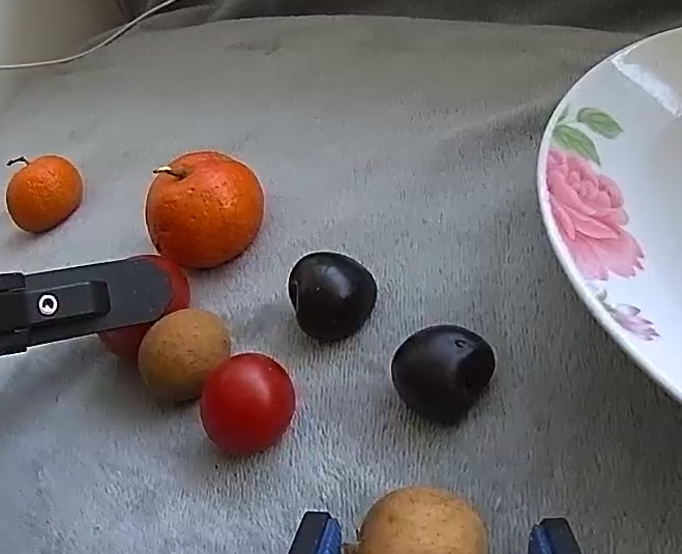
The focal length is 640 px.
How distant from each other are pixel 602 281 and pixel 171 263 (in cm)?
12.5

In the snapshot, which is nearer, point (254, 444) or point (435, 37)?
point (254, 444)

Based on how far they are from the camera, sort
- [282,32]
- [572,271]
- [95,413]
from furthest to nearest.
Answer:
[282,32], [95,413], [572,271]

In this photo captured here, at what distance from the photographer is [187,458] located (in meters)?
0.164

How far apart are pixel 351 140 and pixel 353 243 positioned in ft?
0.188

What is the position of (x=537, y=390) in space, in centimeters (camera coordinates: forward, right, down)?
(14.5, 4.7, 2.7)

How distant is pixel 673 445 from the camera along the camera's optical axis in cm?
12.4

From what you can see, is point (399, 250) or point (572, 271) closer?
point (572, 271)

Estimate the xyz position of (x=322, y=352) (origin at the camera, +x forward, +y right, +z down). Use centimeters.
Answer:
(17.4, -0.5, 2.1)

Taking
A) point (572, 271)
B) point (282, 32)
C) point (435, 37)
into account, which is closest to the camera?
point (572, 271)

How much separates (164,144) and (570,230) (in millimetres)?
207

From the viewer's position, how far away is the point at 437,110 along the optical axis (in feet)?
0.774

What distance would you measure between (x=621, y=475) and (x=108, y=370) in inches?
6.18

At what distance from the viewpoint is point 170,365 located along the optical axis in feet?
0.557

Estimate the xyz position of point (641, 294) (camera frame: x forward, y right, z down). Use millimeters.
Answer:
(129, 65, 3)

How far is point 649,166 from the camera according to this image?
0.542ft

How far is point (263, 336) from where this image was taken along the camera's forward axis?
0.185 metres

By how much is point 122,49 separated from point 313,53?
18.2cm

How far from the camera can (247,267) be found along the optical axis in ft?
0.688

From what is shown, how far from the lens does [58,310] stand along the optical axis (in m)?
0.148

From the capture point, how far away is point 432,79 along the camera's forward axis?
0.253 metres

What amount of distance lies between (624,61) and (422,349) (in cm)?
11.5

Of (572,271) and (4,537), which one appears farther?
(4,537)
